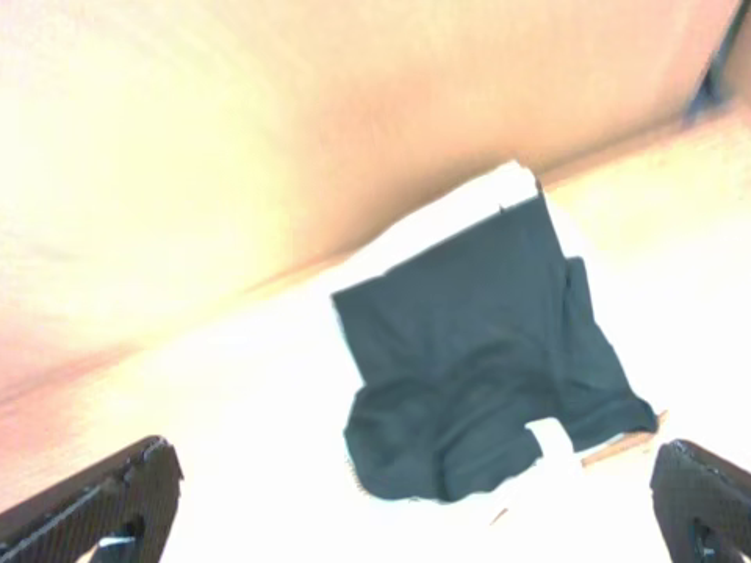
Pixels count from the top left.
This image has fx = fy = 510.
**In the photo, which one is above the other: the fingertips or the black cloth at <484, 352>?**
The black cloth at <484, 352>

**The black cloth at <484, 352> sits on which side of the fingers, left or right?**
Right

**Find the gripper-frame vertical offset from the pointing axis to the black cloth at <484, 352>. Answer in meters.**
Down 0.160 meters

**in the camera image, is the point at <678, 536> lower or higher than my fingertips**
Lower

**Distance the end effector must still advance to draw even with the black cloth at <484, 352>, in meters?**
~0.288 meters

